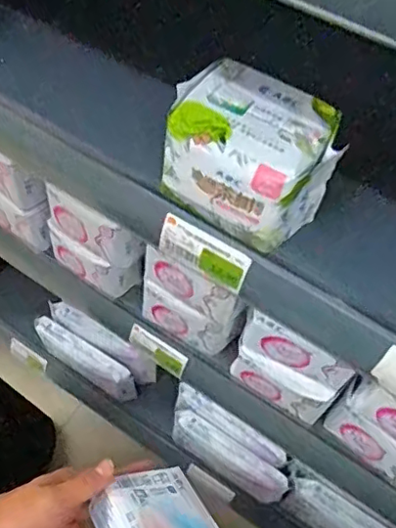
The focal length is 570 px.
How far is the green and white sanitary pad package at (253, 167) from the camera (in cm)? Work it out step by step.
Edges: (167, 114), (326, 189)
Actual size ≈ 13.0 cm
Size in the image = sqrt((326 - 167)^2 + (189 - 114)^2) = 176 px
Distance from the camera = focal length * actual size / size in the image = 570 * 13.0 / 176 = 42.1 cm
